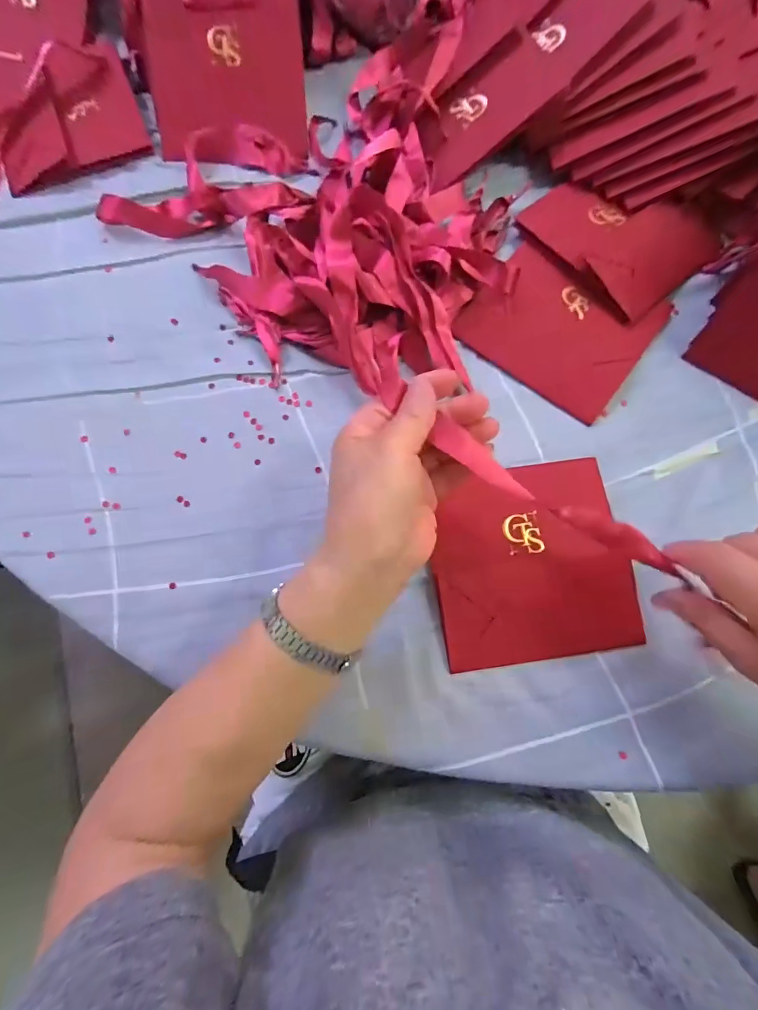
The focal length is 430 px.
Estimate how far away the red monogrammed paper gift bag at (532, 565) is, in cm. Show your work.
Opposite edges: (436, 595), (632, 563)
Real size ~ 14.5 cm
Apparent size = sqrt((632 - 436)**2 + (595 - 563)**2) = 199 px
Distance = focal length * real size / apparent size = 430 * 14.5 / 199 = 31.3 cm
